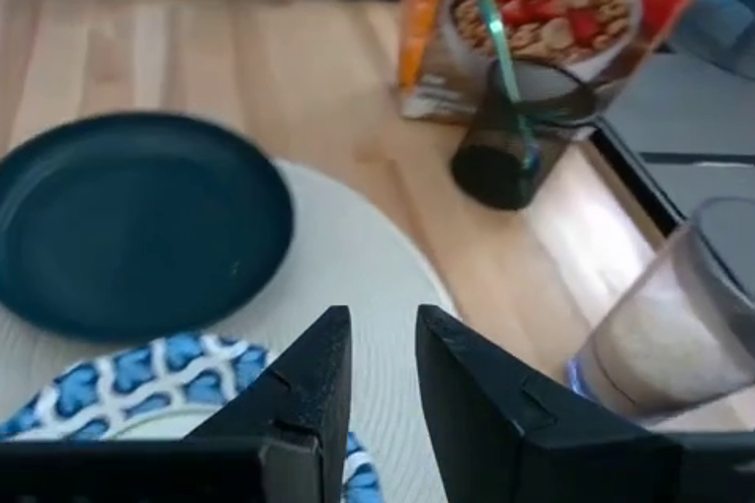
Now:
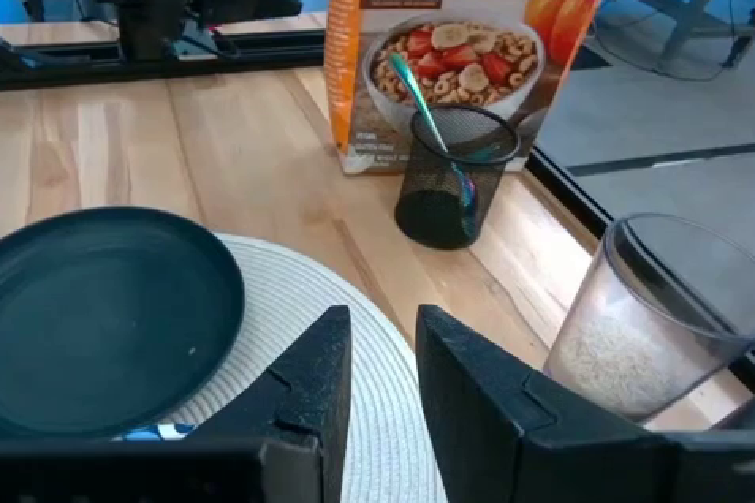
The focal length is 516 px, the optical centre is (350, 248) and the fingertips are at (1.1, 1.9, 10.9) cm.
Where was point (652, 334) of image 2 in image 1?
[709, 326]
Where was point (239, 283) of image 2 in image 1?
[290, 209]
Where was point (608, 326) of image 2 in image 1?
[664, 311]
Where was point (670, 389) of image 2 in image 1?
[719, 383]
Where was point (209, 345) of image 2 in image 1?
[252, 268]
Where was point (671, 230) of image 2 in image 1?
out of view
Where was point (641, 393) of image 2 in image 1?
[692, 380]
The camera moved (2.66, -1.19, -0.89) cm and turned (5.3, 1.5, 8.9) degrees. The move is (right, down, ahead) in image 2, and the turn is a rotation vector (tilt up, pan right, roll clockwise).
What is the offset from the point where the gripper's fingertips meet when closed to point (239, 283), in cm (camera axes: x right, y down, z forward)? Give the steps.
Same point in image 1: (290, 209)
Lens distortion: small
Corrected for the turn = (290, 209) rotated by (-5.3, -1.5, -8.9) degrees = (275, 267)
Shift in x = 275 - 239 = 36 px
Pixels from centre = 275 - 350 = -75 px
Depth = (focal length × move right - pixels from centre × move ahead) / shift = (516 × 2.66 - (-75) × (-0.89)) / 36 = (1372.56 - 66.75) / 36 = 1305.81 / 36 = 36.3 cm
Right of the camera = (x - centre x) × depth / focal length = (239 - 350) × 36.3 / 516 = -7.8 cm
Down from the camera = (y - centre y) × depth / focal length = (283 - 248) × 36.3 / 516 = 2.5 cm
From the fingertips = (right, down, depth) - fingertips = (-7.8, 2.5, 36.3) - (1.1, 1.9, 10.9) = (-8.9, 0.6, 25.4) cm
If I closed now, would that point be between the fingertips? no
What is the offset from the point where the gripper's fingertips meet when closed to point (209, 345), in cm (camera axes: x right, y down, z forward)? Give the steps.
Same point in image 1: (252, 268)
Lens distortion: small
Corrected for the turn = (252, 268) rotated by (-5.3, -1.5, -8.9) degrees = (245, 332)
Shift in x = 245 - 209 = 36 px
Pixels from centre = 245 - 350 = -105 px
Depth = (focal length × move right - pixels from centre × move ahead) / shift = (516 × 2.66 - (-105) × (-0.89)) / 36 = (1372.56 - 93.45) / 36 = 1279.11 / 36 = 35.5 cm
Right of the camera = (x - centre x) × depth / focal length = (209 - 350) × 35.5 / 516 = -9.7 cm
Down from the camera = (y - centre y) × depth / focal length = (345 - 248) × 35.5 / 516 = 6.7 cm
From the fingertips = (right, down, depth) - fingertips = (-9.7, 6.7, 35.5) - (1.1, 1.9, 10.9) = (-10.8, 4.8, 24.6) cm
If I closed now, would that point be between the fingertips? no
